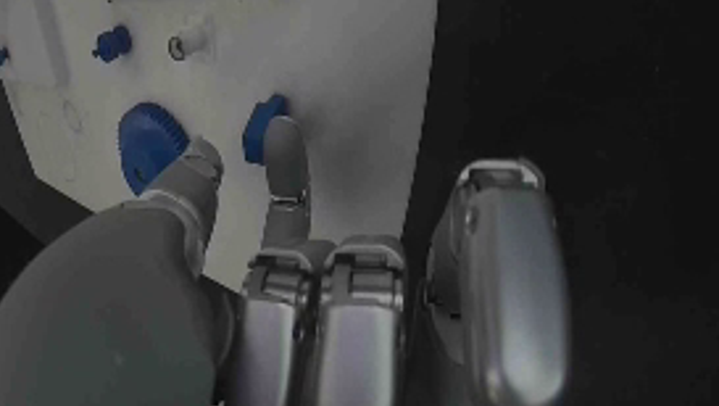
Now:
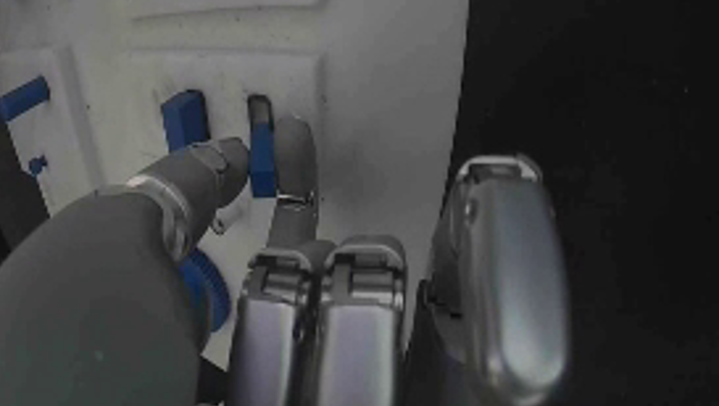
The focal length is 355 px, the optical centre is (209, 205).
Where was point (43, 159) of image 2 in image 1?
[5, 50]
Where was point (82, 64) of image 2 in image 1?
out of view
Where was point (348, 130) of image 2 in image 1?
out of view
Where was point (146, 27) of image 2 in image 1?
out of view
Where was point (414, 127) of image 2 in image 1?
out of view
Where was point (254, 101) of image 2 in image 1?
out of view
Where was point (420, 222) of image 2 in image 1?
out of view
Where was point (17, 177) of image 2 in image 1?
out of view
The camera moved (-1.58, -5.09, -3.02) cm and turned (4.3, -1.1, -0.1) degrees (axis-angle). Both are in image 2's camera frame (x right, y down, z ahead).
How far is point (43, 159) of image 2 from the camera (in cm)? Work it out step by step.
In image 1: (5, 50)
Lens distortion: too large to triangulate
Estimated depth ≈ 28.6 cm
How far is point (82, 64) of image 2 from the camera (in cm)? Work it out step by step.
In image 1: out of view, so can't triangulate
Estimated depth ≈ 21.9 cm
